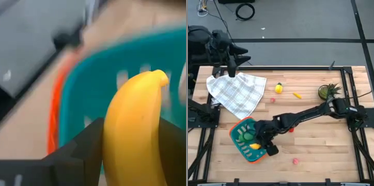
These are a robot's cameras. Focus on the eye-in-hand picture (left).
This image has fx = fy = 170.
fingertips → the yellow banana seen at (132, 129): 22 millimetres.
